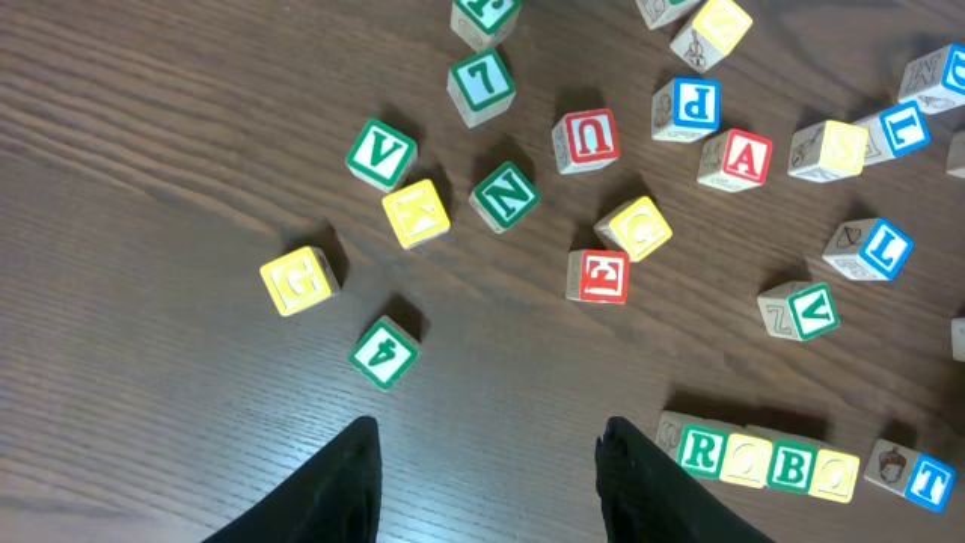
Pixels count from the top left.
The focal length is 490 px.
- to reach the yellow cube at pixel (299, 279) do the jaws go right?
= No.
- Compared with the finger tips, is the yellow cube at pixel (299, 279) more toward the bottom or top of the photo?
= Top.
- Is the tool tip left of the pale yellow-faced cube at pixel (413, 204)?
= No.
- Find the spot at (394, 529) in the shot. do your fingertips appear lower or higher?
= Higher.
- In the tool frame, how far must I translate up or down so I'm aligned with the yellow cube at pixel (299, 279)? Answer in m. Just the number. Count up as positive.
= -0.049
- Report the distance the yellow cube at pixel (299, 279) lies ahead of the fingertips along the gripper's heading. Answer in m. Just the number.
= 0.167
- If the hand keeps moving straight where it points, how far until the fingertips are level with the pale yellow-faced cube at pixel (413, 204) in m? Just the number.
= 0.193
